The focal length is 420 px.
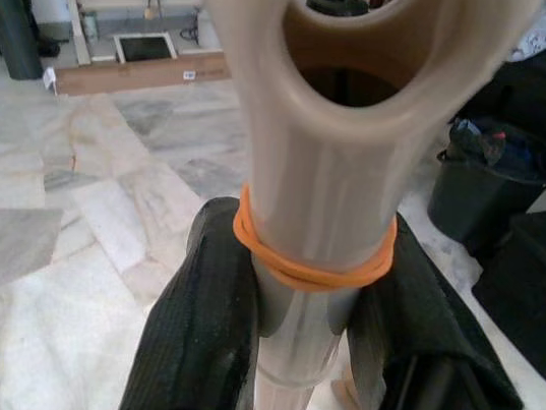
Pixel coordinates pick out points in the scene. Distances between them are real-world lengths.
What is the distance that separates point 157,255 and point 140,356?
1.041 m

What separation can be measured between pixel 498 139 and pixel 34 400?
1.227 metres

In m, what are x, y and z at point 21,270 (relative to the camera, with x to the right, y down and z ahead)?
(-0.605, 0.157, 0.990)

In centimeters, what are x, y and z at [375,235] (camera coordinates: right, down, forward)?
(1.5, 0.4, 6.1)

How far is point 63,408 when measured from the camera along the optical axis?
784 millimetres

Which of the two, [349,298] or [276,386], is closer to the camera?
[349,298]

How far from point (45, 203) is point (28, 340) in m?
0.426

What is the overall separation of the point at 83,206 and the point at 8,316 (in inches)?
14.22

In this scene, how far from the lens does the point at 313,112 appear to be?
0.060 m

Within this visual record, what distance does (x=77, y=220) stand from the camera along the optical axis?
1126 millimetres

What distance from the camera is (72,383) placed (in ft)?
2.682

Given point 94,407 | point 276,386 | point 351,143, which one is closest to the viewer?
point 351,143

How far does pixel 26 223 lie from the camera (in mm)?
1098

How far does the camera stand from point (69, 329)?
0.896 m

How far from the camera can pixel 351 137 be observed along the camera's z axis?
60 millimetres

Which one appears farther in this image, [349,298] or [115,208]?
[115,208]

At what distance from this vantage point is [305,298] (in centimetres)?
6.9
